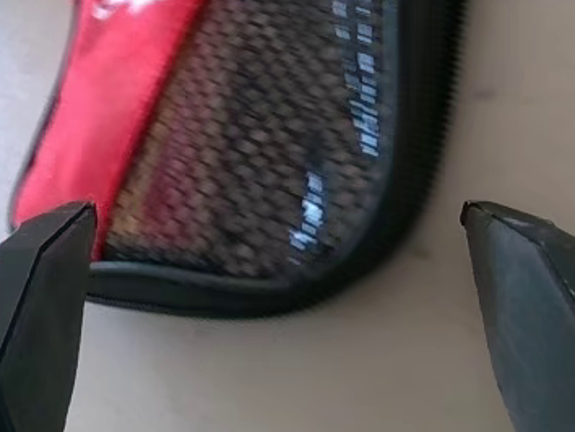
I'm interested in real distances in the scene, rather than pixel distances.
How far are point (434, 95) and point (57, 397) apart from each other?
3.62 inches

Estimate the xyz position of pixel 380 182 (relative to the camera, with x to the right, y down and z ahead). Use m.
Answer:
(0.018, -0.007, 0.129)

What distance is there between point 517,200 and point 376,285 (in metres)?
0.034

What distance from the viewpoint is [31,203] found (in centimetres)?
16.8

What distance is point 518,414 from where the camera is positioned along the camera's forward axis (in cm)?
10.4

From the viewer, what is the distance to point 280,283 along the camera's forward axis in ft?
0.441

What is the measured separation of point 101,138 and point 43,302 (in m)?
0.077

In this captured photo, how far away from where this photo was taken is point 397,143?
5.10 inches

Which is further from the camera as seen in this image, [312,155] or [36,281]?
[312,155]

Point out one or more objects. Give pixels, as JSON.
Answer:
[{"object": "mesh pocket", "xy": [278, 73]}]

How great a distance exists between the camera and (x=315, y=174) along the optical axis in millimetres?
135

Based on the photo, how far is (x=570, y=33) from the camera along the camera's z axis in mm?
138

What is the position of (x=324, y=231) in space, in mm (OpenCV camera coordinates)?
(7, 3, 132)

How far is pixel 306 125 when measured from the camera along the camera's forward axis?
139mm

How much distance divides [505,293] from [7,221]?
0.533ft

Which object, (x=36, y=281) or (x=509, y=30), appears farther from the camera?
(x=509, y=30)

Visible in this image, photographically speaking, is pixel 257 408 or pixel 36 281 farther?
pixel 257 408

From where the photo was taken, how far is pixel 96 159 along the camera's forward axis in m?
0.157
